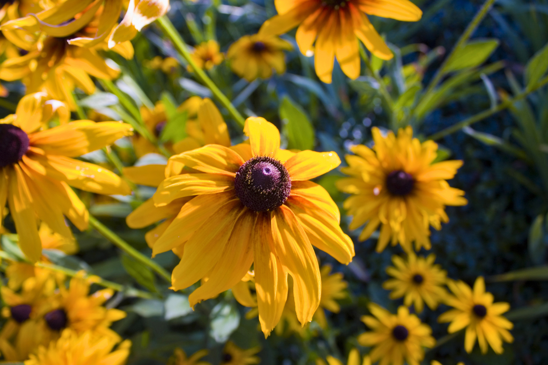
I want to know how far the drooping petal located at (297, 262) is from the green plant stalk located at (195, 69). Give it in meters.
It's about 0.097 m.
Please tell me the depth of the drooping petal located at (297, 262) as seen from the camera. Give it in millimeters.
Estimated at 152 mm.
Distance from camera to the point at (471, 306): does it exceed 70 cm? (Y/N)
N
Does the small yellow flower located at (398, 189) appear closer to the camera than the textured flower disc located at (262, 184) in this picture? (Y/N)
N
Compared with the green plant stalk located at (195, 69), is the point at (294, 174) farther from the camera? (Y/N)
N
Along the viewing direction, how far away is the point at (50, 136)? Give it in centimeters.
18.3 cm.
